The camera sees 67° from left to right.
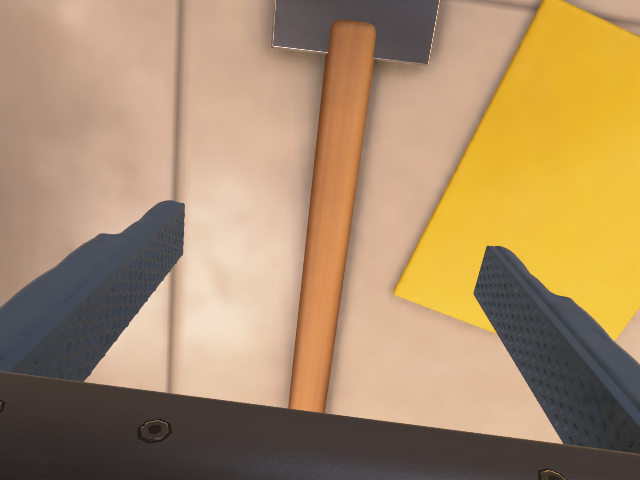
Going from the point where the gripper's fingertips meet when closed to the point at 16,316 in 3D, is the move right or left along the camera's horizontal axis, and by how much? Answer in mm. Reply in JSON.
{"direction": "left", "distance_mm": 74}

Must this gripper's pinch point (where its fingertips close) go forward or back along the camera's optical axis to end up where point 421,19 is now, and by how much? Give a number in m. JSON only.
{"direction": "forward", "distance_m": 0.053}

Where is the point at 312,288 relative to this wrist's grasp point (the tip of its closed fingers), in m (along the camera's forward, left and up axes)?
(0.110, 0.011, -0.028)

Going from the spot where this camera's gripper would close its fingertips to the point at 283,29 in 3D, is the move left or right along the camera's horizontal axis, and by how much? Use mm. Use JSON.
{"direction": "left", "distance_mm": 26}

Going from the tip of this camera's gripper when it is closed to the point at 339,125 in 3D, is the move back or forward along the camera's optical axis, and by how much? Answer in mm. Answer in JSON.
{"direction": "forward", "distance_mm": 72}

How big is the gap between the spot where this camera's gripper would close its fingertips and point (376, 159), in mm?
111

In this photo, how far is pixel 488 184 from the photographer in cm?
29.9

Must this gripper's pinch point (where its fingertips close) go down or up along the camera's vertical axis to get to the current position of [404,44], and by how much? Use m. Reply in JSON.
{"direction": "up", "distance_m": 0.113}

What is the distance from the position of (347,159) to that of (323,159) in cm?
1.4

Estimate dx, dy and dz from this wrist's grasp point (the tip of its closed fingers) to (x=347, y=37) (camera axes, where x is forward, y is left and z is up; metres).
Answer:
(0.055, -0.009, 0.115)

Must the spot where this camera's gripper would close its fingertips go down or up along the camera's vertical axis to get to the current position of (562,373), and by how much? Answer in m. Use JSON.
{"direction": "down", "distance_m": 0.033}

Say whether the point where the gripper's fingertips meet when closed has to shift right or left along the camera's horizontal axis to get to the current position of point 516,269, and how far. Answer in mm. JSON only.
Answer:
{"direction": "right", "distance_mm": 69}

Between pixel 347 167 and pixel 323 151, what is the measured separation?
0.057 feet

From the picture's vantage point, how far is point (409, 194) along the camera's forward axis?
0.308 metres

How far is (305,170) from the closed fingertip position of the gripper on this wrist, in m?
0.108

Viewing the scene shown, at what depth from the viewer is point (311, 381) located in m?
0.344

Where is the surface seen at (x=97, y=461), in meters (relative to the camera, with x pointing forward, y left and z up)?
(0.063, 0.029, -0.029)

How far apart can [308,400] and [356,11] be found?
259 millimetres

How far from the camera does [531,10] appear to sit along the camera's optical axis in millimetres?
268

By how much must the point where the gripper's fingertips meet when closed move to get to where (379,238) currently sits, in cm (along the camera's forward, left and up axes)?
(11.1, -3.4, 0.5)
